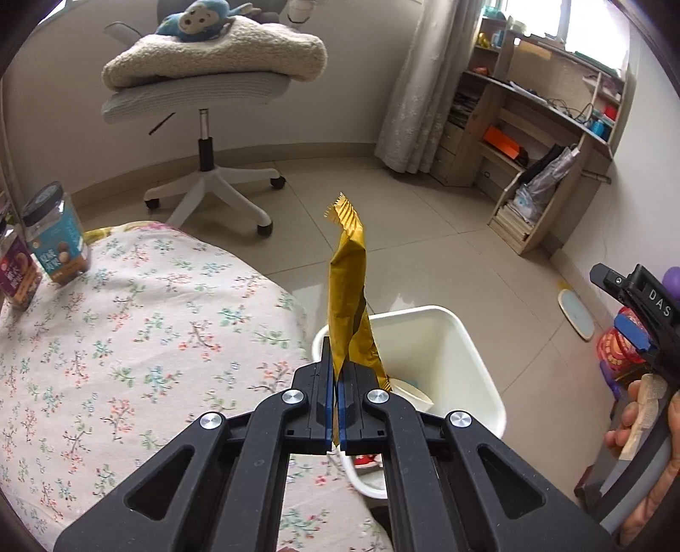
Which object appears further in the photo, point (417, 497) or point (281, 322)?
point (281, 322)

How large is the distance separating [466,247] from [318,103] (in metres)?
0.997

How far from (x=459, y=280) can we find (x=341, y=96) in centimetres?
107.8

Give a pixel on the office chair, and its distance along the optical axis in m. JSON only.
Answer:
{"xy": [212, 187], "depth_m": 0.768}

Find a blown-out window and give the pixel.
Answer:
(590, 25)

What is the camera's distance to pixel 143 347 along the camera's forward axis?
0.258m

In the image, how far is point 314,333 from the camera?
0.627 metres

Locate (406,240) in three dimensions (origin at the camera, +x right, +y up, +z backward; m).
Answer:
(0.263, 0.149, -0.937)

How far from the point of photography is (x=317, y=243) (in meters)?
0.842

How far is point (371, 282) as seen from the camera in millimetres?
767

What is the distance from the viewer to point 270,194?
0.996 m

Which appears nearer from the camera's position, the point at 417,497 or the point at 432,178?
the point at 417,497

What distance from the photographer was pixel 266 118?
1.064 metres

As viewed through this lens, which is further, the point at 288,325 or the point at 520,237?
the point at 520,237

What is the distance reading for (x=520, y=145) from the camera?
108.2 centimetres

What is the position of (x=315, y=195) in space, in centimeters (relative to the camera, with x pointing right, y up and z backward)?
(-8.1, 35.3, -104.0)

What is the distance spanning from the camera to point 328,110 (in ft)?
3.802

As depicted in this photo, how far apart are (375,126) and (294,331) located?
4.682 feet

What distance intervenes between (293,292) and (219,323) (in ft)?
1.294
